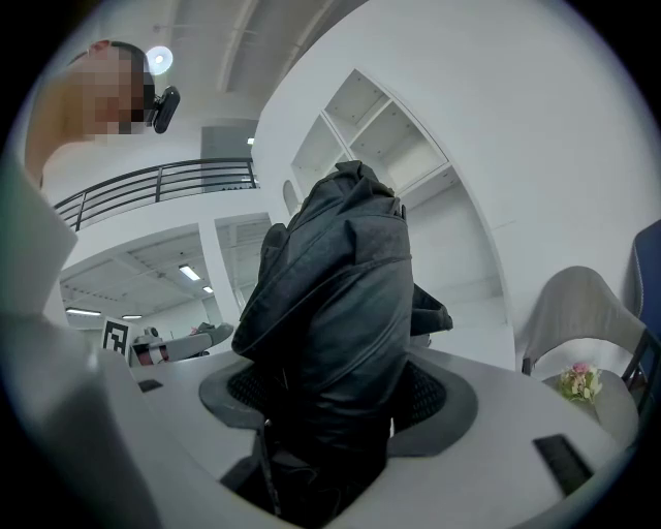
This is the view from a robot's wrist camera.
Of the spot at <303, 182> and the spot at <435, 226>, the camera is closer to the spot at <435, 226>.
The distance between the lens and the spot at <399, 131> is 53.8 cm.
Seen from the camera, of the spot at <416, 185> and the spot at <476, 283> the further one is the spot at <476, 283>.
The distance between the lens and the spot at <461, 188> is 49.8 cm.
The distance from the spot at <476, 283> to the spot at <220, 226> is 274.2 cm.
